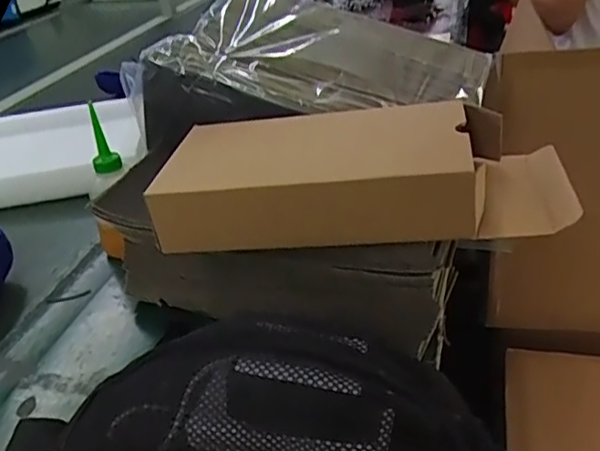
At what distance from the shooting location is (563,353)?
0.958 m

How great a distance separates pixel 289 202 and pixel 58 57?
5.549 feet

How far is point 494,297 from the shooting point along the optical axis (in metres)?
1.056

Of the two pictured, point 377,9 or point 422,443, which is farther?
point 377,9

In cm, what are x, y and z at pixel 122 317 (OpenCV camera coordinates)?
(-17.0, 8.8, 58.3)

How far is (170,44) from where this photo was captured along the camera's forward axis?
559 mm

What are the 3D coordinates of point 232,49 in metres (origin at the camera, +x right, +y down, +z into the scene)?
(-0.063, -0.165, 0.572)

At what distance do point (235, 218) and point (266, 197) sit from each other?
3.0 cm

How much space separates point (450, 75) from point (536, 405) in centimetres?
63.2

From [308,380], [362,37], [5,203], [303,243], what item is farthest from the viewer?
[5,203]

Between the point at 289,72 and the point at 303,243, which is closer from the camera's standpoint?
the point at 303,243

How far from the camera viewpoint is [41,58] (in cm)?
181.6

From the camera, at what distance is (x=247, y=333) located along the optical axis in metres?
0.391

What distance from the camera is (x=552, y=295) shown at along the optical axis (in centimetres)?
101.3

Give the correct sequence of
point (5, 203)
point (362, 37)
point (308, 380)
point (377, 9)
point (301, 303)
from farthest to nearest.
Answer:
point (377, 9) → point (5, 203) → point (362, 37) → point (301, 303) → point (308, 380)

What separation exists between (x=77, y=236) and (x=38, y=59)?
128.8 centimetres

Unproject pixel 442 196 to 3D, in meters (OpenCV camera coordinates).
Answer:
(0.096, -0.019, 0.408)

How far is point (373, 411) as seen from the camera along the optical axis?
376mm

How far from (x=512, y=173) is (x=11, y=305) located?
1.767 feet

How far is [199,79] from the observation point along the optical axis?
1.800 ft

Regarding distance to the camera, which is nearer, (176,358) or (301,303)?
(176,358)

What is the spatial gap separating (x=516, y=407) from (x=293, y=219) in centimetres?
75.1

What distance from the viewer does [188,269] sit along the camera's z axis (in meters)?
0.554
